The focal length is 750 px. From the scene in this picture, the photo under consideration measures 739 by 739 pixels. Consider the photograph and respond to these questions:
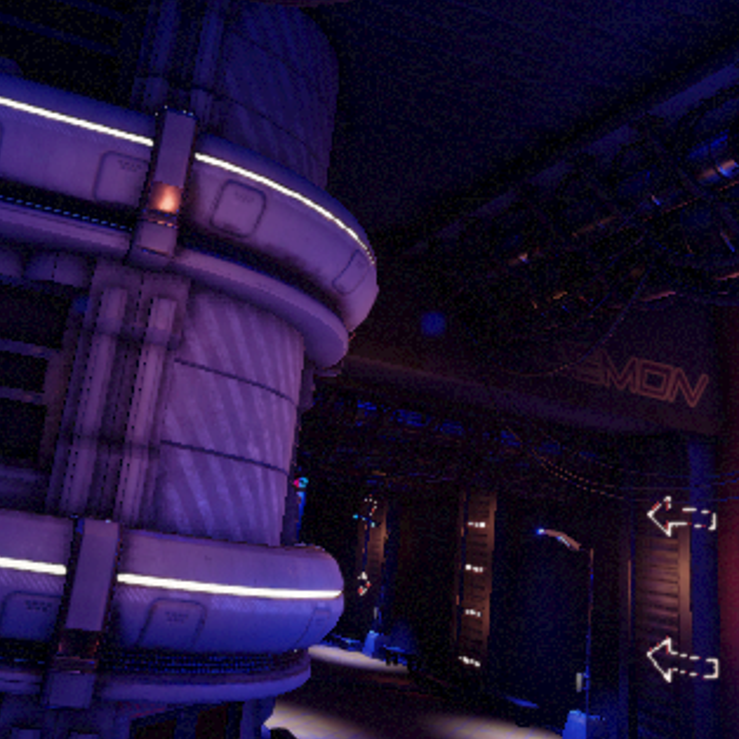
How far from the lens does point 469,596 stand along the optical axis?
104 feet

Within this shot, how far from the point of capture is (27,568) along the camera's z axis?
6.99 meters

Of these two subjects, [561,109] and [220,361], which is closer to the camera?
[220,361]

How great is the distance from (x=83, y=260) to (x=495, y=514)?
24.6 m

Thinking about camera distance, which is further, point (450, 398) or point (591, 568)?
point (591, 568)

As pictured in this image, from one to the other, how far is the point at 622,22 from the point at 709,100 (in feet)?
7.21

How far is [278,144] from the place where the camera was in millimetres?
10419

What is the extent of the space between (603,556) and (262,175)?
21559 millimetres

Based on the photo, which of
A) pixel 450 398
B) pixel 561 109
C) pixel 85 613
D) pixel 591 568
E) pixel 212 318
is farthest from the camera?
pixel 591 568

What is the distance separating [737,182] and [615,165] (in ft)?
7.39

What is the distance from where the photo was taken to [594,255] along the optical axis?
16.4m

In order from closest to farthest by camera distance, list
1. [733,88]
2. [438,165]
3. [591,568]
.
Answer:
[733,88], [438,165], [591,568]

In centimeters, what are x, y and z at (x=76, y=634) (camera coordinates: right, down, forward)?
(-283, 253, 704)

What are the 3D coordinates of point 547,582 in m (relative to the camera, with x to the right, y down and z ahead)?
(5.94, 7.40, 28.90)

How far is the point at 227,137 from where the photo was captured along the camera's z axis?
31.8 ft

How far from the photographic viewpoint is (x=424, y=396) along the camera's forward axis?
22906 millimetres

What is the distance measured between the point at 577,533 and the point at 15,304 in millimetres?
23374

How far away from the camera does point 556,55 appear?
40.2 feet

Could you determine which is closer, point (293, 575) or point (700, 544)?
point (293, 575)

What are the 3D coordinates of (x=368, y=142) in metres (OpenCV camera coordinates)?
(-0.10, -4.65, 15.26)

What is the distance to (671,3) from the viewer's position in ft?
36.2

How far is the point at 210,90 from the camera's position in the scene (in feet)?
31.0

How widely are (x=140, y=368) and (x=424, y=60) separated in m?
7.40
